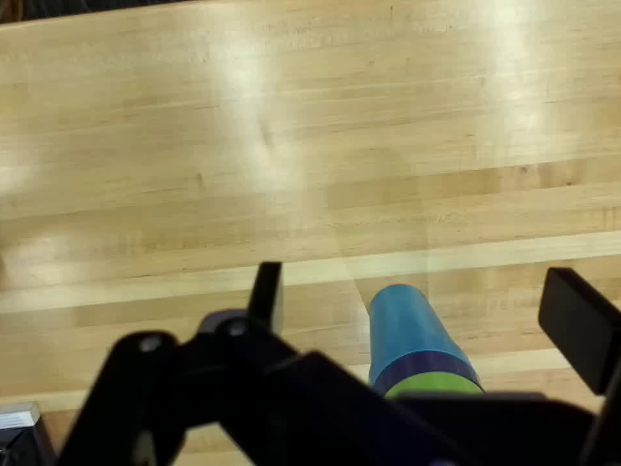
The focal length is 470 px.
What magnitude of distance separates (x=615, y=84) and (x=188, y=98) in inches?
15.84

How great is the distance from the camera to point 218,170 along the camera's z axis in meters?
0.48

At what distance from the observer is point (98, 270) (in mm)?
518

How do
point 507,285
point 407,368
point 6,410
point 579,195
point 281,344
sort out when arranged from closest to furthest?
point 281,344
point 407,368
point 579,195
point 507,285
point 6,410

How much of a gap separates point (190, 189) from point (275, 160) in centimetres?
9.2

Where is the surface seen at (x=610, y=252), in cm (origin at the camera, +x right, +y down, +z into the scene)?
(31.3, 2.0, 48.3)

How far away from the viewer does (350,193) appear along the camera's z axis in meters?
0.48

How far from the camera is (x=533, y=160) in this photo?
1.507ft

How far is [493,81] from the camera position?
439mm

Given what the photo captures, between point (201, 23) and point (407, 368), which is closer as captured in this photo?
point (407, 368)

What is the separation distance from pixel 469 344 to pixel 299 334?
191 millimetres

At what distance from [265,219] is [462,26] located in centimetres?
26.1

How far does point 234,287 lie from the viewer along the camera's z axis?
1.694 feet

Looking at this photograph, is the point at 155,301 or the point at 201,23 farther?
the point at 155,301

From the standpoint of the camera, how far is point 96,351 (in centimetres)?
54.8

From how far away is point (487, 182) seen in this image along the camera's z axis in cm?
46.9

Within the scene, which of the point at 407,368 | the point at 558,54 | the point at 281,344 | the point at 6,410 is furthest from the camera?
the point at 6,410

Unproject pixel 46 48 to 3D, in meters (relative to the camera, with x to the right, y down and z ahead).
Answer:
(-0.245, -0.172, 0.452)

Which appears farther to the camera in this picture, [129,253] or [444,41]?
[129,253]

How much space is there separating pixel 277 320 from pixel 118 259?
42.3 centimetres

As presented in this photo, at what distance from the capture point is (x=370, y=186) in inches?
18.71

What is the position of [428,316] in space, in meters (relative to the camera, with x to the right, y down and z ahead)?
(0.109, 0.077, 0.434)

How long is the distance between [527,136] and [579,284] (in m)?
0.36
